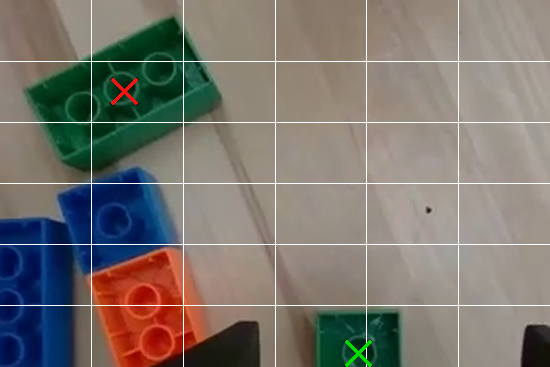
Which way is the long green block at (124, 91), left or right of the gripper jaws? Should be left.
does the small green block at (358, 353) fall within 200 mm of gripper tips yes
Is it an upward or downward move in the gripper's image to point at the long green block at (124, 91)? In the picture, up.
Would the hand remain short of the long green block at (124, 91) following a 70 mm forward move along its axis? yes
